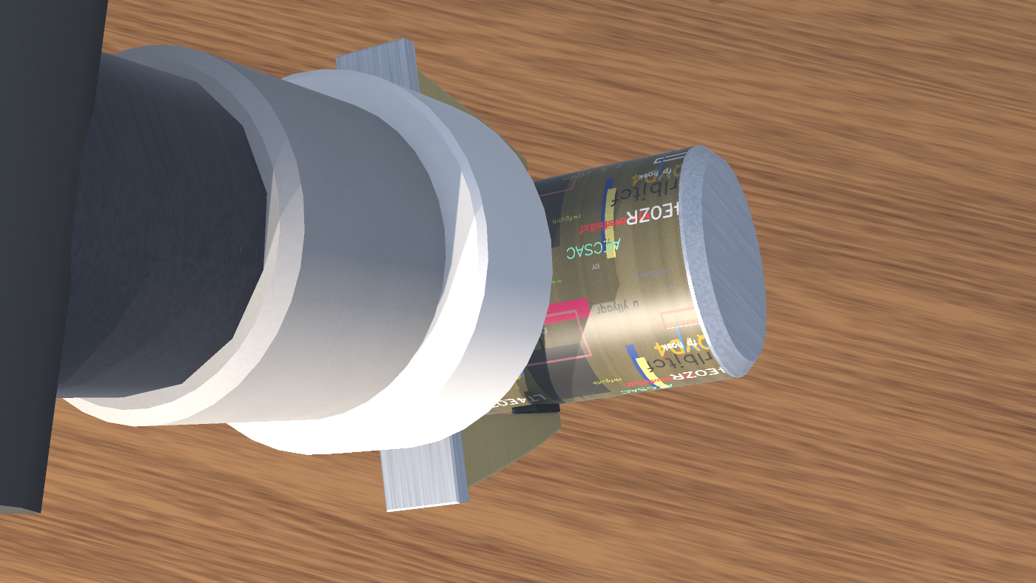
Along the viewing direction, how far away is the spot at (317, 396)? 27.0 cm.
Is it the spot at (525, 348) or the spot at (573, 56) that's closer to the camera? The spot at (525, 348).
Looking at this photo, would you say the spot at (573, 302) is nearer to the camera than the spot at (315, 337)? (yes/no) No.
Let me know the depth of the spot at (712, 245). 36.9 cm.
